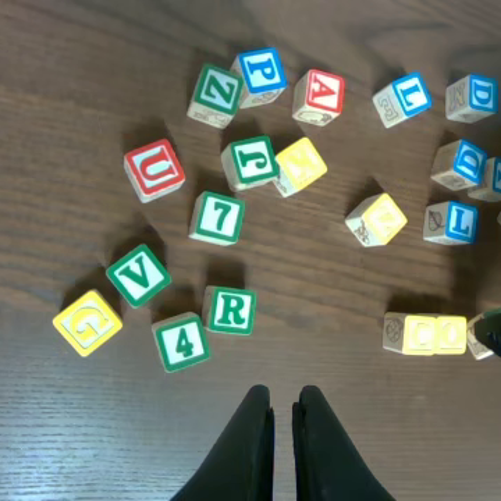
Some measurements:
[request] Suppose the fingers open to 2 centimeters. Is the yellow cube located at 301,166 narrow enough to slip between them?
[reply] no
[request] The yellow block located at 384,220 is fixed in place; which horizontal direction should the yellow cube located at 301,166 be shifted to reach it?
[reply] right
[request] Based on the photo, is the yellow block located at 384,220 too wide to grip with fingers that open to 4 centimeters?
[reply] no
